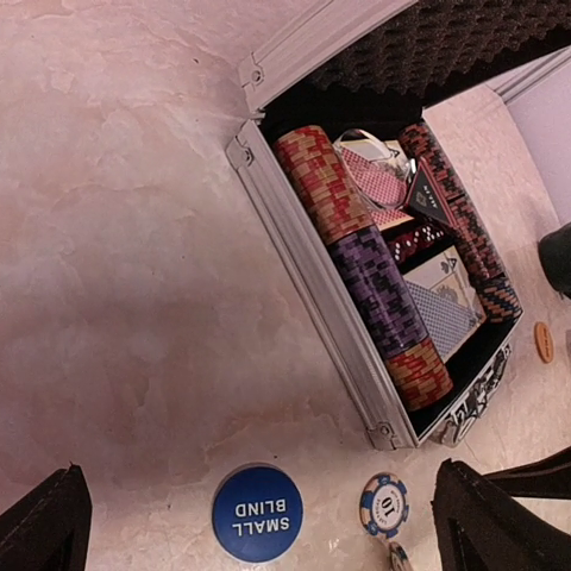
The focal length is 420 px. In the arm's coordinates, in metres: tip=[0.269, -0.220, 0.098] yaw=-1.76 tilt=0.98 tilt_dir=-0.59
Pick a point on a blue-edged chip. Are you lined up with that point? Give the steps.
Blue-edged chip: at (384, 508)
Where the gripper would land if lowered vertically: (154, 477)
Error right in the image ≈ 0.139 m
Error up in the image ≈ -0.026 m
Image right, in the arm's axes = (cos(yaw), sin(yaw)) = (cos(-1.76), sin(-1.76)) = (-0.188, -0.982)
Image up, in the arm's axes = (-sin(yaw), cos(yaw)) = (0.982, -0.188)
Move = error right × image right + error up × image up = 0.139 × (-0.188, -0.982) + (-0.026) × (0.982, -0.188) = (-0.052, -0.132) m
Goal = tip + move = (0.269, -0.220) + (-0.052, -0.132) = (0.217, -0.352) m
Length of the move = √((-0.052)² + (-0.132)²) = 0.142 m
Lined up (within 0.02 m)? 0.142 ≥ 0.02, so no
